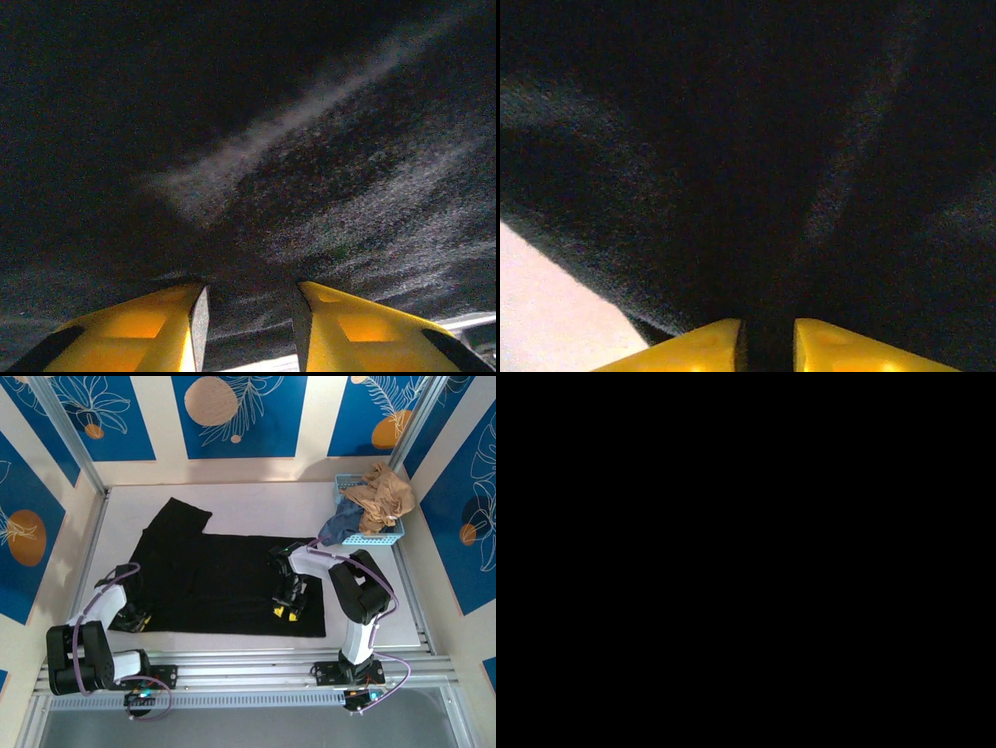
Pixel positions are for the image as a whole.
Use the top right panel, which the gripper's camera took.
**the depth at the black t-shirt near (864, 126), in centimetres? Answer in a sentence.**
The distance between the lens and the black t-shirt near (864, 126) is 7.8 cm.

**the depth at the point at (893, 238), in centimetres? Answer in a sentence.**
The distance between the lens and the point at (893, 238) is 8.7 cm.

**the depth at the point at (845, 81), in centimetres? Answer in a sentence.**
The distance between the lens and the point at (845, 81) is 7.5 cm.

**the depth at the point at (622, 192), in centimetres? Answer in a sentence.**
The distance between the lens and the point at (622, 192) is 8.8 cm.

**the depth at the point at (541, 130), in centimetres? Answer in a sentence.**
The distance between the lens and the point at (541, 130) is 8.4 cm.

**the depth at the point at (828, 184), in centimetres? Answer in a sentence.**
The distance between the lens and the point at (828, 184) is 8.3 cm.

